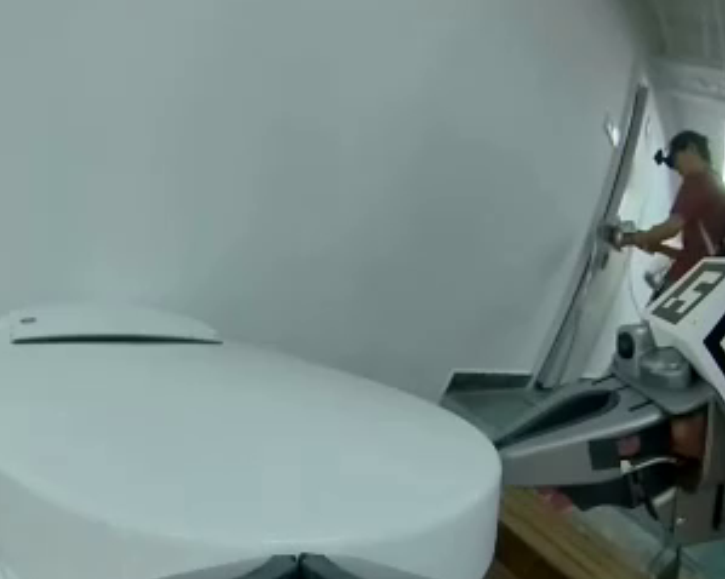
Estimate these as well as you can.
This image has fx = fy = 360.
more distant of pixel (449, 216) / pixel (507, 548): pixel (449, 216)
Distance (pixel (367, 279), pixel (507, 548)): 0.789 m
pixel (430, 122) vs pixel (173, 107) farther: pixel (430, 122)
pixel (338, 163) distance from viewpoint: 0.828 m
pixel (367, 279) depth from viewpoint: 0.973 m
